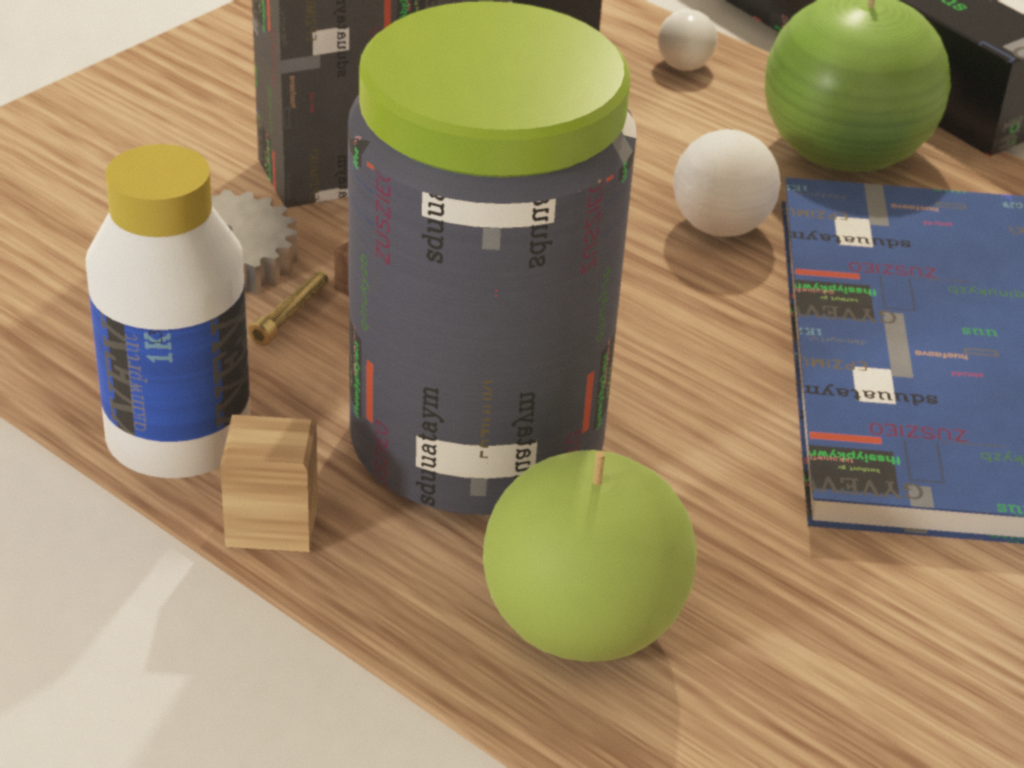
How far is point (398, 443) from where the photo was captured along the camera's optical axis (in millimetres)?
572

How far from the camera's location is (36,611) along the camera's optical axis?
551 mm

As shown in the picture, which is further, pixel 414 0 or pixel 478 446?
pixel 414 0

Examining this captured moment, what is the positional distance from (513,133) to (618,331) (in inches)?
6.94

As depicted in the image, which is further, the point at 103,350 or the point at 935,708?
the point at 103,350

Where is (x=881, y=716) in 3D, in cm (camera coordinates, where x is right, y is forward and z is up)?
(10.4, 53.2, -9.4)

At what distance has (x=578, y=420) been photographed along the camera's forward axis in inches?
22.56

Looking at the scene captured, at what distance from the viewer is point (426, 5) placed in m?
0.684

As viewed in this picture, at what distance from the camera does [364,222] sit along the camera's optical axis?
0.536 meters

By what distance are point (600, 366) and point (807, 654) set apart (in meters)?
0.105

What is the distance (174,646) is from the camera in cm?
54.3

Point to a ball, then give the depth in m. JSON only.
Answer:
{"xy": [726, 183], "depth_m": 0.688}

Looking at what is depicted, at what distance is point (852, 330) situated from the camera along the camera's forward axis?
653 mm

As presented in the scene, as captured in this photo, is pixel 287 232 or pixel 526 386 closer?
pixel 526 386

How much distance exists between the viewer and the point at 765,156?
695mm

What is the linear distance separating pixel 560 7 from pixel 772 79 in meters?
0.089

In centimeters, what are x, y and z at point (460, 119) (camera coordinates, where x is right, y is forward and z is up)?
(-1.4, 50.3, 7.0)

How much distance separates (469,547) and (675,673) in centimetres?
7.7

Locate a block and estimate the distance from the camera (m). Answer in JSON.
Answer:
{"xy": [270, 483], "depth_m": 0.553}
